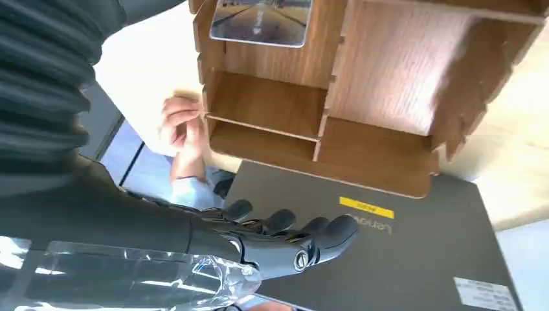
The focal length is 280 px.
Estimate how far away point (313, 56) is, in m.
0.233
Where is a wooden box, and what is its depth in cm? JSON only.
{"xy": [340, 109], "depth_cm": 26.7}
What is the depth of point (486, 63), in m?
0.183
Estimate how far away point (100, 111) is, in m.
1.166
